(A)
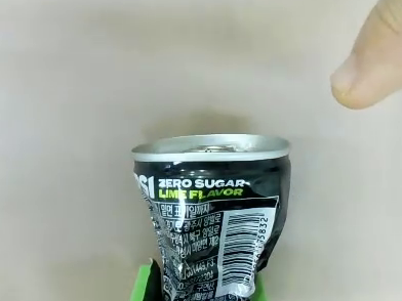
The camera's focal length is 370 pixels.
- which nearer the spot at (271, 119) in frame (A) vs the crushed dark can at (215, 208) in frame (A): the crushed dark can at (215, 208) in frame (A)
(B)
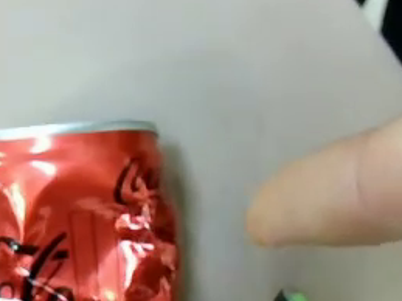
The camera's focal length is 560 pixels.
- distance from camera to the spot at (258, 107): 16.5 centimetres
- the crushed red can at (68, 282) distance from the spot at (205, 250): 5.3 centimetres
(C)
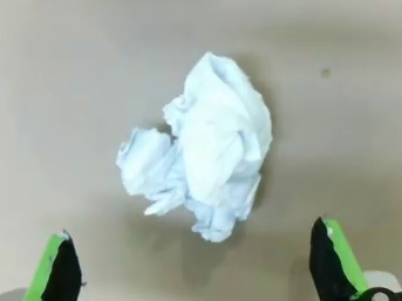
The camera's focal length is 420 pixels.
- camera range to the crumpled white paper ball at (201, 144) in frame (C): 13.7 centimetres
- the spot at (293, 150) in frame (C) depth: 16.3 centimetres
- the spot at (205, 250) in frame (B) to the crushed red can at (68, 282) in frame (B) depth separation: 4.4 centimetres
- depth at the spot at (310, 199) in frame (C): 16.4 centimetres
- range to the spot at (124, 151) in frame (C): 15.7 centimetres
